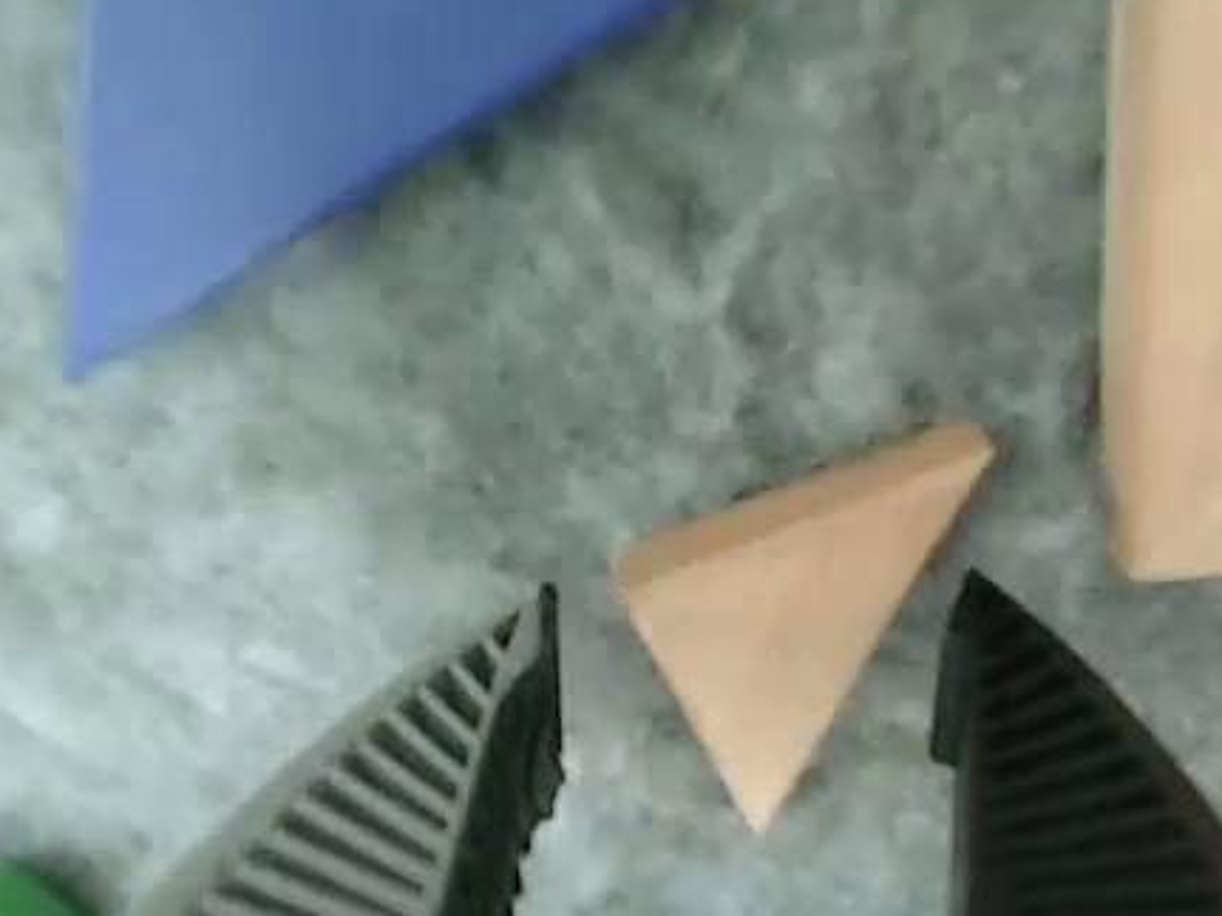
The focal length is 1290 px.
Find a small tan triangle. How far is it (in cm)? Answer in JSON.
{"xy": [764, 602], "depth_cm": 11.0}
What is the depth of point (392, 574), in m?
0.123
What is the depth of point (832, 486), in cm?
11.2
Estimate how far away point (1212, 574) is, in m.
0.116
